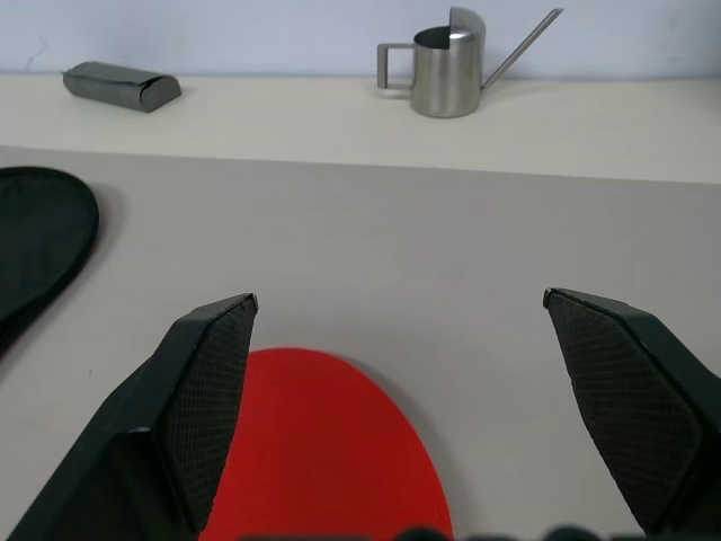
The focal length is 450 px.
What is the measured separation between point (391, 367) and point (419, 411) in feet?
0.098

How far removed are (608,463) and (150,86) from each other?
2.080 ft

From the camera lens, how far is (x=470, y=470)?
0.202 metres

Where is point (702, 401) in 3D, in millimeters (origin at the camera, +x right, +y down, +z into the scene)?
(48, 18, 60)

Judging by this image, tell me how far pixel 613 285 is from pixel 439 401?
13.9 cm

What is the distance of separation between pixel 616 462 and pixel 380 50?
1.697 ft

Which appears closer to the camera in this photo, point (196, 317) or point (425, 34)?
point (196, 317)

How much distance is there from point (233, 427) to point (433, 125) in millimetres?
429

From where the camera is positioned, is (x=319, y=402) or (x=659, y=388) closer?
(x=659, y=388)

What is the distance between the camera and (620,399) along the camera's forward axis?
75 millimetres

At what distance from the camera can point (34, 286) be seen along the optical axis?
1.018 ft

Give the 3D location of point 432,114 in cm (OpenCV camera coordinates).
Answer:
(8.3, -16.7, 47.4)

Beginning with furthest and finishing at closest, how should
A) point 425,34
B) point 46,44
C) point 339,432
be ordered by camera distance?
point 46,44, point 425,34, point 339,432

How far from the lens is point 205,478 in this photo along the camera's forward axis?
0.071 m

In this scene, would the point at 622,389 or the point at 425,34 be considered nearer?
the point at 622,389

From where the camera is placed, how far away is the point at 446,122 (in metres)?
0.461

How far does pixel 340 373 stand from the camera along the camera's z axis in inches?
9.18

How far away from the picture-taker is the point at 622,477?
0.074m

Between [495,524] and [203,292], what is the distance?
21.9cm

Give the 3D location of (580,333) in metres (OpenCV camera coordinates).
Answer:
(0.046, 0.013, 0.089)

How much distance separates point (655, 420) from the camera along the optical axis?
0.067 metres

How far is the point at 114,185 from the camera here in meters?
0.402

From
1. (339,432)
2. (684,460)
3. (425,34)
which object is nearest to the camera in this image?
(684,460)
